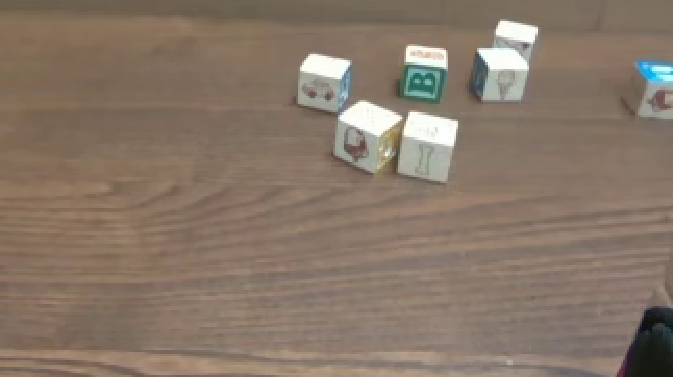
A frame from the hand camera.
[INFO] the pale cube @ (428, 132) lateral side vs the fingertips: right
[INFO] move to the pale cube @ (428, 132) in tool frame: 0.10 m right, then 0.12 m down, then 0.29 m forward
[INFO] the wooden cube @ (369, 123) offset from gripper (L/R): 0.06 m right
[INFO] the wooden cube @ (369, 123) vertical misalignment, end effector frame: 0.12 m down
